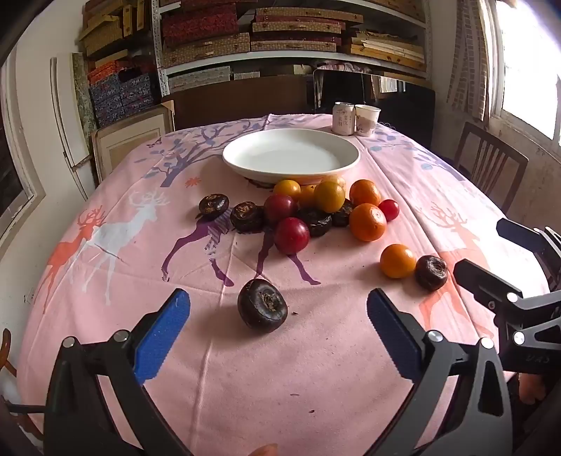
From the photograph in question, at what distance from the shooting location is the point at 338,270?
0.697 ft

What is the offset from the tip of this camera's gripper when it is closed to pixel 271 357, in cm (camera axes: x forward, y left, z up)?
(1.7, 0.5, -6.4)

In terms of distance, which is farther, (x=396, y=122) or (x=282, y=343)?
(x=396, y=122)

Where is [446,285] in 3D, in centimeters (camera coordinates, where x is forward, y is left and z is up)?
(17.8, -18.5, -6.0)

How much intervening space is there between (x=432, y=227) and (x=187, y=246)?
330mm

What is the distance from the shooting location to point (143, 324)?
7.0 cm

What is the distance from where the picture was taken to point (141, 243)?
25.4 centimetres

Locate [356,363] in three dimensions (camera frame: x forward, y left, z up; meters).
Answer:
(0.136, -0.061, -0.102)

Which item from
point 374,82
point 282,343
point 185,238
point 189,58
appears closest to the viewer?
point 282,343

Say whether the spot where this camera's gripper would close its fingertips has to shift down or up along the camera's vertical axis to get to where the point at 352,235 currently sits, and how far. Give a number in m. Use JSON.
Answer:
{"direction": "up", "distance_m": 0.030}

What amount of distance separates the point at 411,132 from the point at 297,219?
154.0 centimetres

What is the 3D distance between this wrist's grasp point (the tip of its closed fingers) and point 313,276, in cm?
8.7

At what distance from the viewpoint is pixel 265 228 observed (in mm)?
267

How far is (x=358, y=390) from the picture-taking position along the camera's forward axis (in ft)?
0.388

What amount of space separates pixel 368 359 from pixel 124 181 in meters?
0.537

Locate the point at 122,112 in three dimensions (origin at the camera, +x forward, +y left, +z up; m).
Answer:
(1.027, 1.074, 0.819)

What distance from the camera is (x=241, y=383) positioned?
0.429 ft

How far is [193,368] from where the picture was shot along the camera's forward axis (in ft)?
0.456

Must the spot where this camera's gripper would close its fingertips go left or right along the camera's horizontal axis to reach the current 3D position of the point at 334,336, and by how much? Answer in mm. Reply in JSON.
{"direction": "right", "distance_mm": 46}

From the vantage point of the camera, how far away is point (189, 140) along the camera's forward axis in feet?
1.832

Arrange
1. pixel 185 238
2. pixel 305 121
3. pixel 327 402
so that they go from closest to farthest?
pixel 327 402
pixel 185 238
pixel 305 121

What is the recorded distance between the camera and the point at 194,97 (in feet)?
3.452

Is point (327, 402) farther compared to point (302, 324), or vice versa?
point (302, 324)

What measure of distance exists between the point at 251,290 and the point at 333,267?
0.096 meters

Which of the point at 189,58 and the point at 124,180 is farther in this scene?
the point at 189,58

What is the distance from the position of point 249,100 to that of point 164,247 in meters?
1.181

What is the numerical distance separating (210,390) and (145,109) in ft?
4.871
